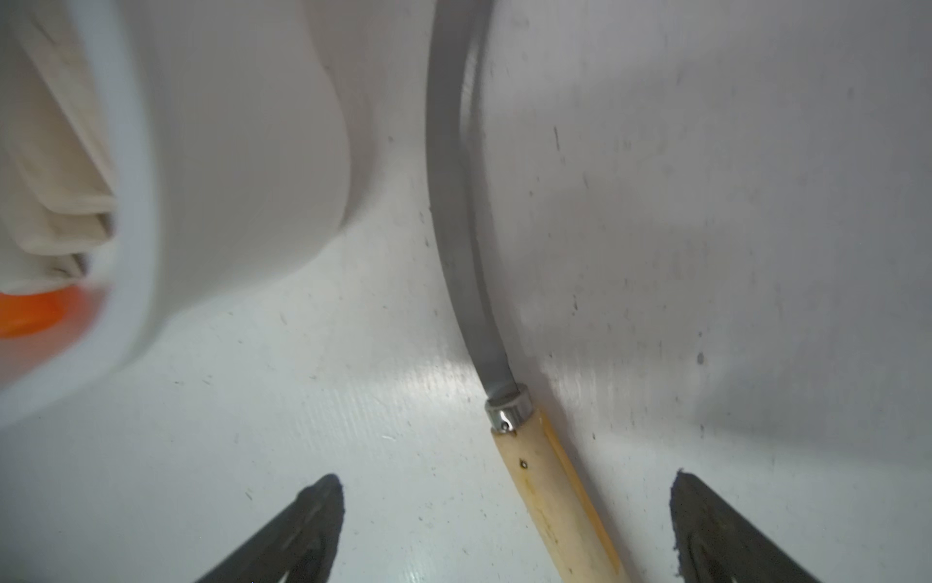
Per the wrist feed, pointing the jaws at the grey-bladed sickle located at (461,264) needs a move up.
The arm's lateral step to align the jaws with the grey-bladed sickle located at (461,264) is 9 mm to the left.
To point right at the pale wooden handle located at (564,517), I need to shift 25 mm to the right and 20 mm down.
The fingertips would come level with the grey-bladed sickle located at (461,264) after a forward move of 43 mm.
